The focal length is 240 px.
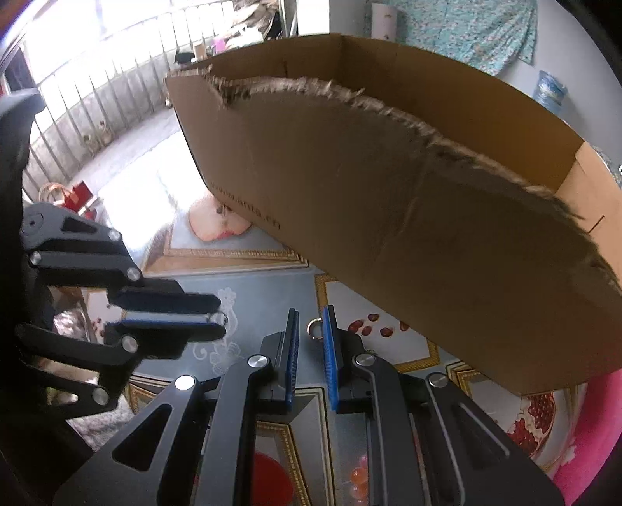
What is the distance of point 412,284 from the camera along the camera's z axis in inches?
3.86

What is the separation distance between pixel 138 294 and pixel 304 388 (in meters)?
0.098

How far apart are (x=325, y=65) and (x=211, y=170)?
0.183 meters

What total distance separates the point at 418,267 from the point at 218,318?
109 mm

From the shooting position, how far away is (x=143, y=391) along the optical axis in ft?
0.356

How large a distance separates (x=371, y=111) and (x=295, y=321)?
0.091 meters

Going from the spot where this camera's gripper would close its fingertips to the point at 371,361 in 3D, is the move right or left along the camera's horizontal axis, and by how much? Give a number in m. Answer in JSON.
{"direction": "right", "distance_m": 0.021}

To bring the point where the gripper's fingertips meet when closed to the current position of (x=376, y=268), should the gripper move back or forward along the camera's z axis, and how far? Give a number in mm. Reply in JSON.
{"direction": "back", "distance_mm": 21}

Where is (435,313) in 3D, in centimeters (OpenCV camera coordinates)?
(6.1, 2.7, 10.1)

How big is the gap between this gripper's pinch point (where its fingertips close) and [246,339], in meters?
0.039

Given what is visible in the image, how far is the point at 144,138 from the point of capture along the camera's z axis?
133.5cm

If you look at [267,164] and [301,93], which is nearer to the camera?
[301,93]

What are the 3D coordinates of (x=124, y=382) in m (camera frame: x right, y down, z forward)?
(-0.077, 0.052, 0.068)

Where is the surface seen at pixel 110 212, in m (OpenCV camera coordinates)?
(-0.225, -0.051, 0.200)

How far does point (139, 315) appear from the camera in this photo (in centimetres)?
13.6

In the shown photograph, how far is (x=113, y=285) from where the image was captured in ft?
0.293

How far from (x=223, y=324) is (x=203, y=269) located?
1.82 inches

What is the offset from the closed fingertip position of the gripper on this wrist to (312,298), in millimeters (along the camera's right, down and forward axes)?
(1, -11, 14)

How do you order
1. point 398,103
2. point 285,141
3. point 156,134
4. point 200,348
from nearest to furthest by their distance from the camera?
point 285,141, point 200,348, point 398,103, point 156,134

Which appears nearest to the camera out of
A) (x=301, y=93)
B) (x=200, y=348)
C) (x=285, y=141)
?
(x=301, y=93)

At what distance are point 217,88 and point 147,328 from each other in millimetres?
108

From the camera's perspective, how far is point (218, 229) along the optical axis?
17.6 cm

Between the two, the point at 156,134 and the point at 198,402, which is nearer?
the point at 198,402

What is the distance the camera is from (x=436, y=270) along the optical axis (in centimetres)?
8.0

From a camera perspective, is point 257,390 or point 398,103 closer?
point 257,390

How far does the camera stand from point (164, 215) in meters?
0.189

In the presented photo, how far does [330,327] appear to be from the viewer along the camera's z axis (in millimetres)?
100
